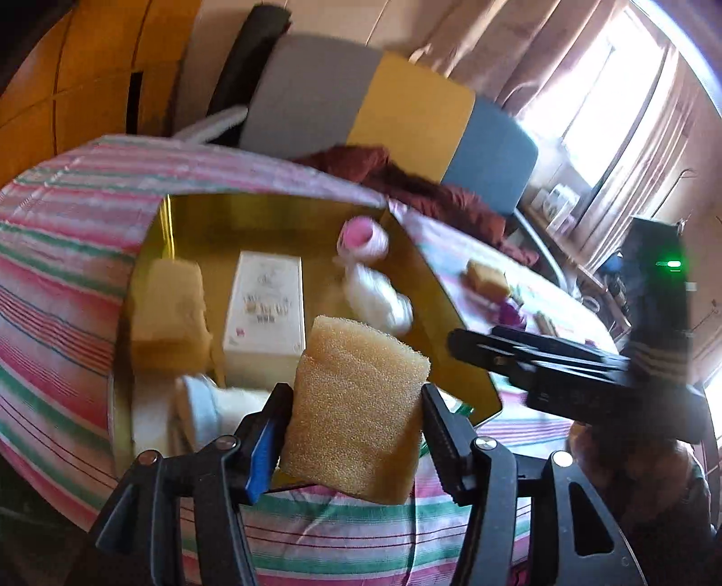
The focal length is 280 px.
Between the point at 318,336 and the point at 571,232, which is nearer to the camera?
the point at 318,336

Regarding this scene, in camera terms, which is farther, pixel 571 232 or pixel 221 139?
pixel 571 232

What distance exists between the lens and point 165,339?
0.13 m

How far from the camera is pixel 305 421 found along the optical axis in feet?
0.30

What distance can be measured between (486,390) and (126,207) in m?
0.47

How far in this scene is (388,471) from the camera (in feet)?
0.30

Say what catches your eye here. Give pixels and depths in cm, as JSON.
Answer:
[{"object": "gold tray", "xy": [428, 276], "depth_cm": 28.2}, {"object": "tan sponge", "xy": [357, 406], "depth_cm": 9.9}]

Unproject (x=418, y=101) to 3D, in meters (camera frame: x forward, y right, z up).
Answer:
(0.734, 0.221, 0.739)

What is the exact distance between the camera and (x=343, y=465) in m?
0.09

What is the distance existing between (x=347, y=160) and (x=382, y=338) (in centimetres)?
55.4

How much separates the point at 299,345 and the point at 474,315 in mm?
272

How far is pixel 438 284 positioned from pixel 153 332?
24.8 cm

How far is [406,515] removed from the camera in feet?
0.55

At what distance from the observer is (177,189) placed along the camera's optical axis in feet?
1.02

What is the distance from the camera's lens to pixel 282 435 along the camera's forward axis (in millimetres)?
90

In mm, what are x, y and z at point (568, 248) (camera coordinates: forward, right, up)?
(1022, 1030, 321)

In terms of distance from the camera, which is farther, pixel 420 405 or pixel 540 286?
pixel 540 286

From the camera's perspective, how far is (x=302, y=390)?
0.322ft
